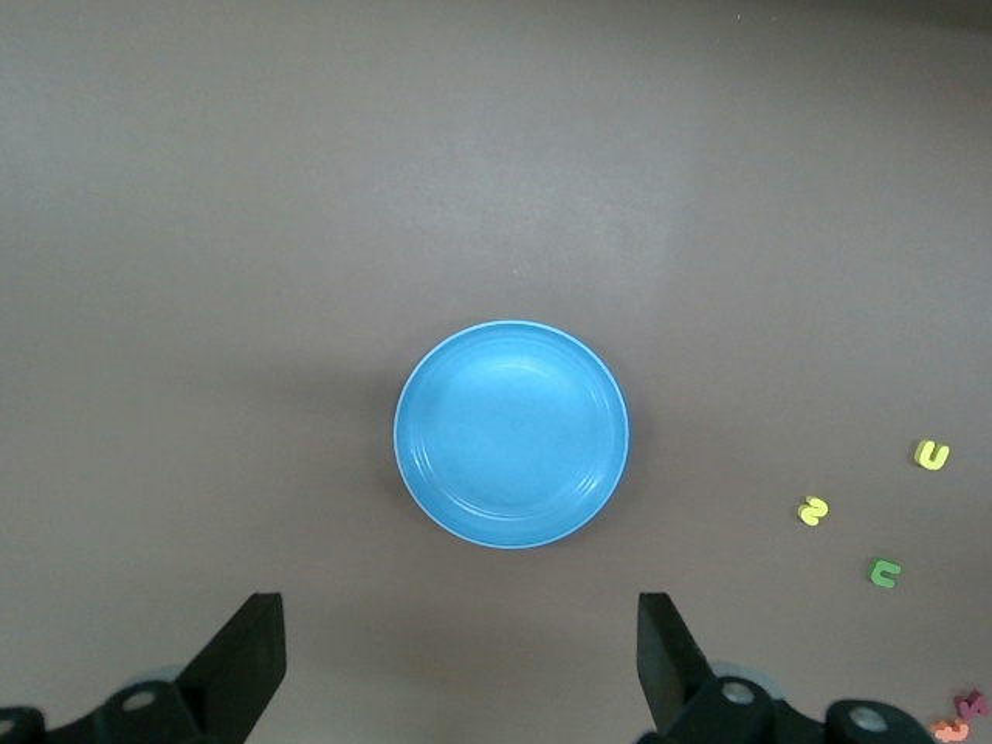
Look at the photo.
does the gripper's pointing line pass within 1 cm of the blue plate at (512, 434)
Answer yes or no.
no
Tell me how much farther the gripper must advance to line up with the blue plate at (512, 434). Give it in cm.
36.1 cm
